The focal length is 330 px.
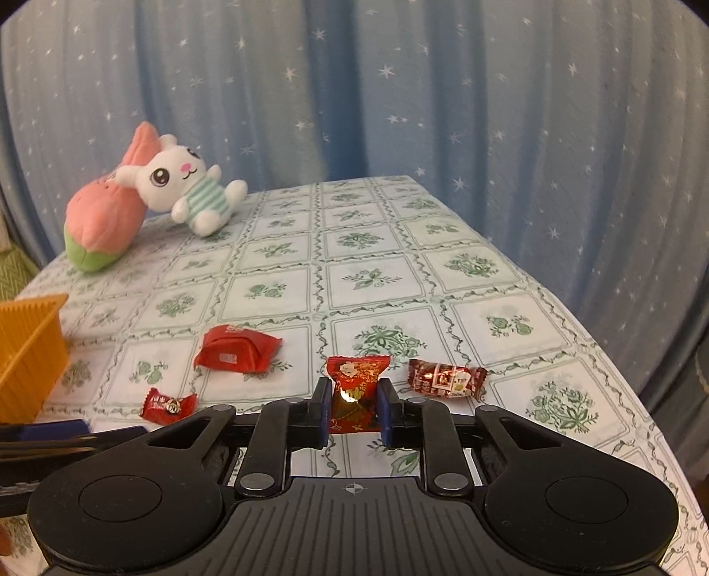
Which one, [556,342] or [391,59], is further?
[391,59]

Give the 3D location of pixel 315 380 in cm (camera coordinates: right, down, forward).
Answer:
(-2.6, 5.0, 22.2)

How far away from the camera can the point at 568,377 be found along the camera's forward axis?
197 mm

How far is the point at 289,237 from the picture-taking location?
40.5cm

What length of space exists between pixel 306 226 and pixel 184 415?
303 millimetres

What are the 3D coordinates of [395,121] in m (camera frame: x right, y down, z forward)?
(0.084, -0.369, 0.585)

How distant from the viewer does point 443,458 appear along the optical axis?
0.065 m

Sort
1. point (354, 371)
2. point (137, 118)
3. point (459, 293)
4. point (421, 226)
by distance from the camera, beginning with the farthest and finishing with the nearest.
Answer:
point (137, 118) → point (421, 226) → point (459, 293) → point (354, 371)

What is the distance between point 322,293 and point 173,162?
31.0 centimetres

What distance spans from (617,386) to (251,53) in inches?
30.64

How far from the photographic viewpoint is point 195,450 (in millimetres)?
64

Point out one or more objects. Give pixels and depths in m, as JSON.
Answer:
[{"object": "green floral tablecloth", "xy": [372, 279], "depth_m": 0.310}, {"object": "red candy", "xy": [357, 390], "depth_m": 0.136}, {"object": "table", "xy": [488, 275], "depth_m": 0.299}]

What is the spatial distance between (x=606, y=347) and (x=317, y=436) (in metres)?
1.161

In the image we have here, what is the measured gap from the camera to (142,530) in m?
0.037

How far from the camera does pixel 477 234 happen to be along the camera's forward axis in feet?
1.228

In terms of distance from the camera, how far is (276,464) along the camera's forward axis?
6.3cm

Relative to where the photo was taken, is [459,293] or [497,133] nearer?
[459,293]

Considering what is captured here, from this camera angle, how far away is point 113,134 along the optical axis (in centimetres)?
61.6
